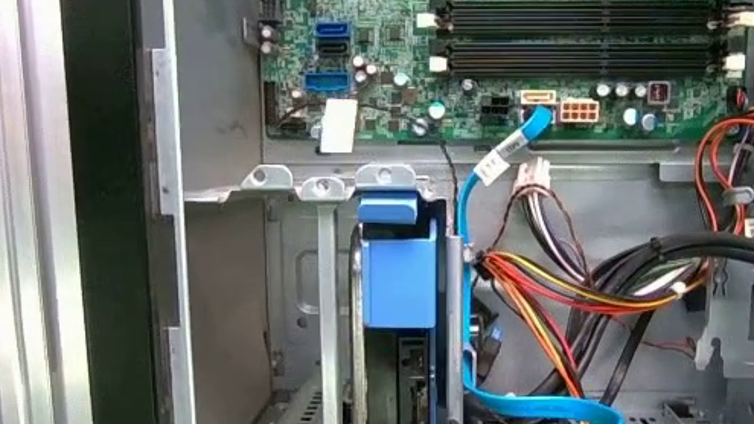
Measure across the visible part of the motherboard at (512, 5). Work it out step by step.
True size ≈ 24.1 cm
Endpoints: (261, 5), (747, 5)
Size in pixels = 747 − 261 = 486 px
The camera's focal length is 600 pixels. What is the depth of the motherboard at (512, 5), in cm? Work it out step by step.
Depth = focal length × true size / size in pixels = 600 × 24.1 / 486 = 29.8 cm
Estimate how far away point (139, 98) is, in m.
0.16
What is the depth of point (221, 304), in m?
0.27
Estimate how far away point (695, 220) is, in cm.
33.0
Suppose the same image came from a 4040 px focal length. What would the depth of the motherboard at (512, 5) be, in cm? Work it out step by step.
Depth = focal length × true size / size in pixels = 4040 × 24.1 / 486 = 200.3 cm
